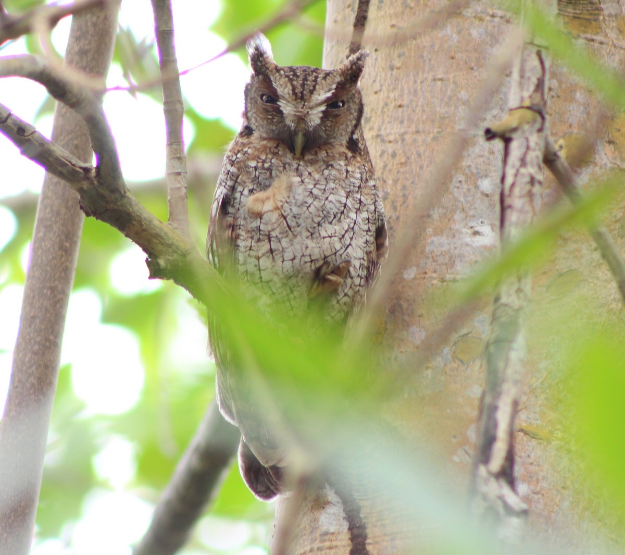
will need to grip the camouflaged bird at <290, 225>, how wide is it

87 mm

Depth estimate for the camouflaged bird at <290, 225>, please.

538 mm

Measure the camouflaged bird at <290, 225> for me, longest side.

215 mm

